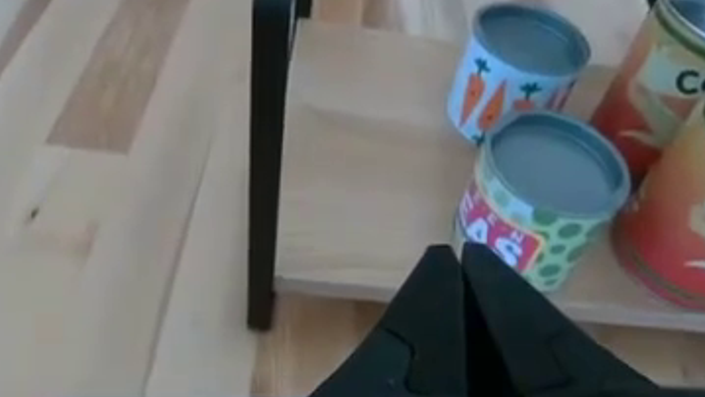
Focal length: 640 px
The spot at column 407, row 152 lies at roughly 34.2 cm from the camera.
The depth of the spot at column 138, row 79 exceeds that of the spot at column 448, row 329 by 33.9 cm.
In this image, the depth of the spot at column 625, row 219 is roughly 31.0 cm.
